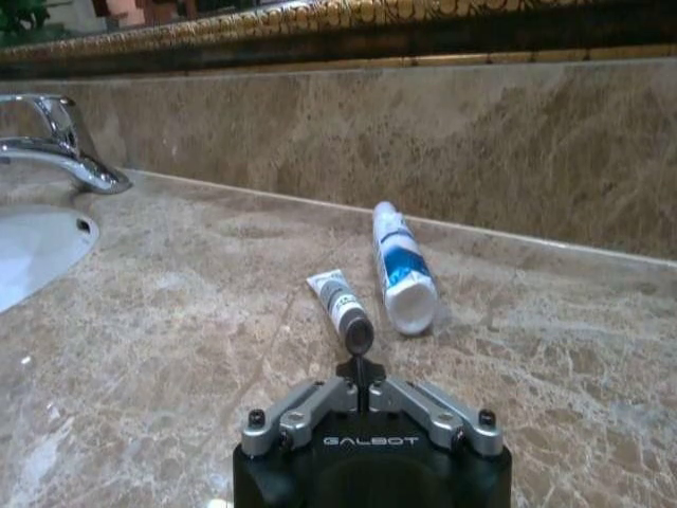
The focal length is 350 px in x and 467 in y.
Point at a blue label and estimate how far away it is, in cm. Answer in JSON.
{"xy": [400, 261], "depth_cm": 26.1}
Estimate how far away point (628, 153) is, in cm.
28.2
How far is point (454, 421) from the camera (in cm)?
12.7
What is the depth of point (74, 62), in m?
0.63
